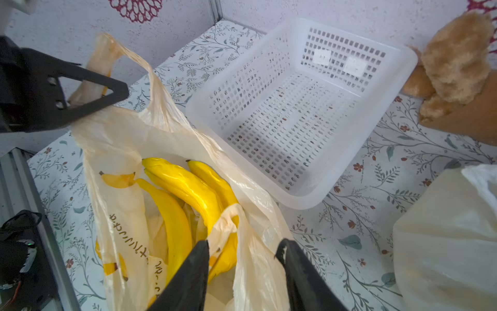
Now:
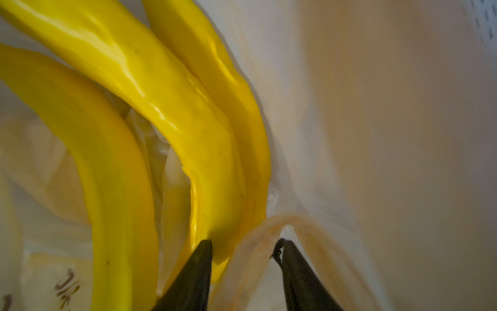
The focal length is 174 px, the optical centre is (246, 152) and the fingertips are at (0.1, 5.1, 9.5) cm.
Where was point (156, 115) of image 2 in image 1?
[196, 201]
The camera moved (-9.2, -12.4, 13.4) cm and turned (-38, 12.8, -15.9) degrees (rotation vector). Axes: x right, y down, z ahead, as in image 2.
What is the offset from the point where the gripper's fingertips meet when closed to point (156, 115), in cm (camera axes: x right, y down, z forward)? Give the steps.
In image 1: (196, 201)
Lens distortion: small, but non-square pixels can throw off triangulation
Depth by eye ≈ 9.1 cm
Right of the camera = (x - centre x) × depth / focal length = (156 - 246) × 9.1 / 174 = -4.7 cm
Down from the camera = (y - centre y) × depth / focal length = (115 - 152) × 9.1 / 174 = -1.9 cm
Offset = (right, down, depth) - fingertips = (-4.7, -1.9, 9.1) - (0.1, 5.1, 9.5) = (-4.8, -7.0, -0.4) cm
Between the fingers? no
